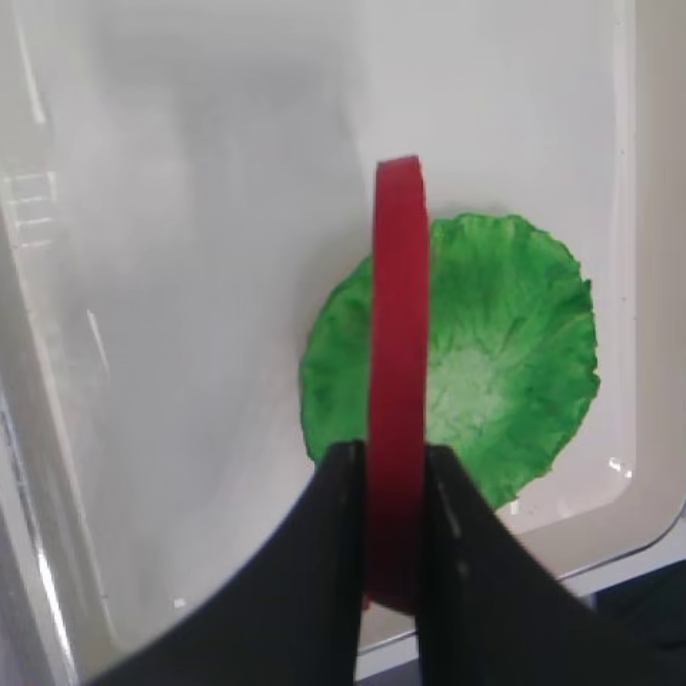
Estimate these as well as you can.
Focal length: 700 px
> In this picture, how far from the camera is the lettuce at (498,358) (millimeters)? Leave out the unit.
262
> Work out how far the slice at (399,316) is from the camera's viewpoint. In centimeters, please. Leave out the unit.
10.0
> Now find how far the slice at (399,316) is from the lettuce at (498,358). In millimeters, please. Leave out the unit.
167
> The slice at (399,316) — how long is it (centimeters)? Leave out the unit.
6.7
